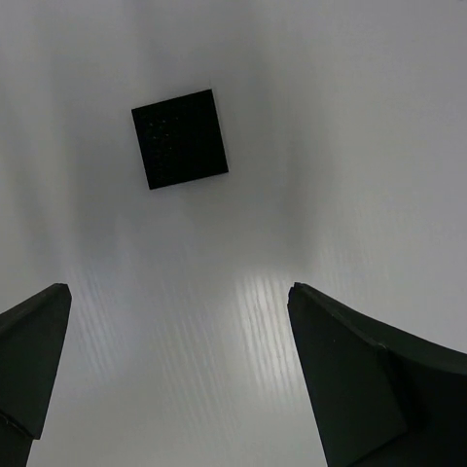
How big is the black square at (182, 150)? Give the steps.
Actual size ≈ 4.7 cm
Edges: (171, 99), (189, 180)
Apparent size = √((189 - 171)² + (180 - 99)²) = 83 px
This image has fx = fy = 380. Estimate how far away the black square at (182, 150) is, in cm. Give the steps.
Distance = focal length · actual size / apparent size = 380 · 4.7 / 83 = 21.5 cm
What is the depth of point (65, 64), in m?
0.225
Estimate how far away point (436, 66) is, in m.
0.203
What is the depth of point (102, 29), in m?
0.219
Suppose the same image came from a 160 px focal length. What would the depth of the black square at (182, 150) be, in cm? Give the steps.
Distance = focal length · actual size / apparent size = 160 · 4.7 / 83 = 9.1 cm
